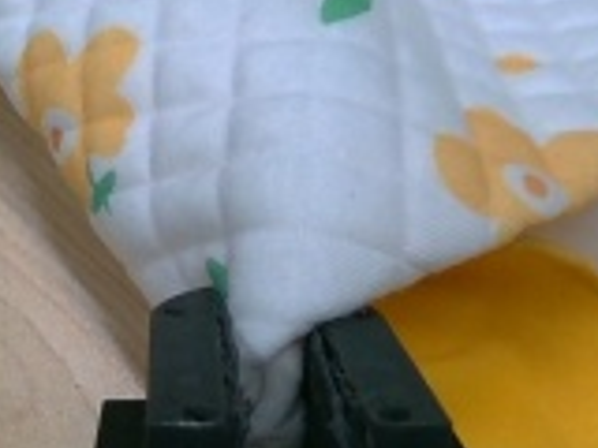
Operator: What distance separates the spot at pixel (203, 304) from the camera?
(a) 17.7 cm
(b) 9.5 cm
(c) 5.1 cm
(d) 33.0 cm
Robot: b
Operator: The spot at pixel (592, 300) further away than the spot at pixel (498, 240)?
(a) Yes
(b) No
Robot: a
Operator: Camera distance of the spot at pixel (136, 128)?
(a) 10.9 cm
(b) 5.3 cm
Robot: a
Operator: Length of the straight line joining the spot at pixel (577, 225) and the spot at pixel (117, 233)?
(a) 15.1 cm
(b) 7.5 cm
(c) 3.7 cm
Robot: b
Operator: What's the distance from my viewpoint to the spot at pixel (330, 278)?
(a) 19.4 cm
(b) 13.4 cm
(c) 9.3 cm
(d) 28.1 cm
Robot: c
